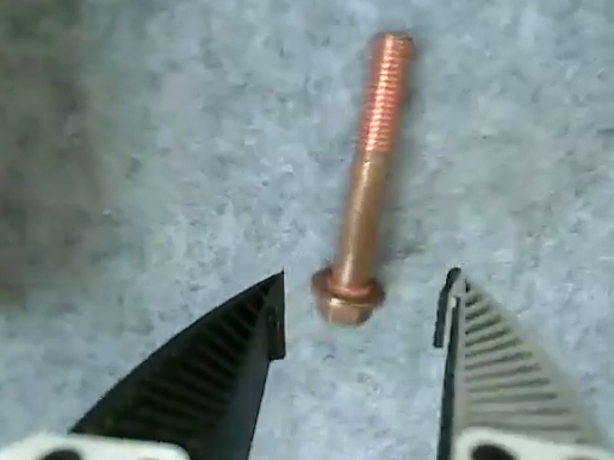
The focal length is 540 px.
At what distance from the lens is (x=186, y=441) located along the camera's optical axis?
81 mm

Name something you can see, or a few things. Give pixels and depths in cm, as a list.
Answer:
- copper bolt (363, 178): 12.8 cm

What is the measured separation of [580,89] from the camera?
0.126 metres

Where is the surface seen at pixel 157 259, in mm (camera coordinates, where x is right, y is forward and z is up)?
(-38, 138, -7)

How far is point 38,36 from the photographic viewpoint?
0.108m

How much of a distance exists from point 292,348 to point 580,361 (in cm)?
9.0

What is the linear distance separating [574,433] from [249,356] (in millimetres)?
54

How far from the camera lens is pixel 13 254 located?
13.3 centimetres

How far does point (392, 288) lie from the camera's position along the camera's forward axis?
0.493 ft

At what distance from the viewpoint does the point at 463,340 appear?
0.102 metres

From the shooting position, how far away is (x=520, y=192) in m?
0.139

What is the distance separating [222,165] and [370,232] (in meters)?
0.040

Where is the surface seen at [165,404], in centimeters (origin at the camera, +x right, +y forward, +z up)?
(-2.2, 8.7, -2.8)

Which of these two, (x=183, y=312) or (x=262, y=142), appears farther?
(x=183, y=312)

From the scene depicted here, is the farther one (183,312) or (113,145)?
(183,312)

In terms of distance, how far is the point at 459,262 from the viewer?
14.8 centimetres
